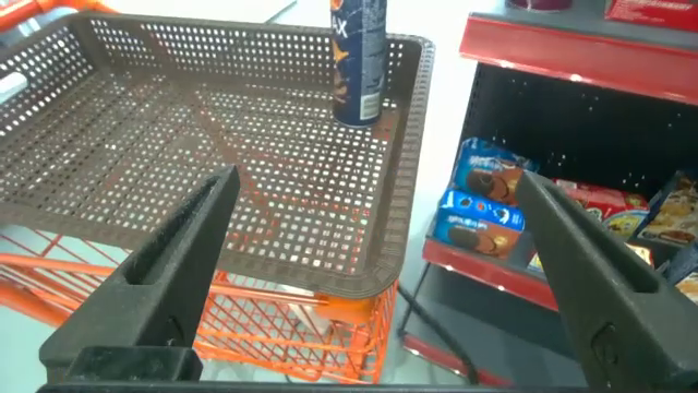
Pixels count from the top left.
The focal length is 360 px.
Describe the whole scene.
Two dark gripper fingers reach into view from the bottom corners. On the left, a brown perforated basket with a dark blue cylindrical container in it rests on an orange wire cart. On the right, dark shelves with red front edges hold colorful snack packages.

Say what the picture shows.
A gripper is positioned over a brown perforated basket on an orange shopping cart, next to a shelf of packaged snacks.

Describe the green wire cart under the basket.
The wire cart is orange, not green.

What's the distance to the basket at (164, 142) from the camera position? Tell me briefly.
About 17.7 inches.

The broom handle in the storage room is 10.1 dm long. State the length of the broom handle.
10.1 dm

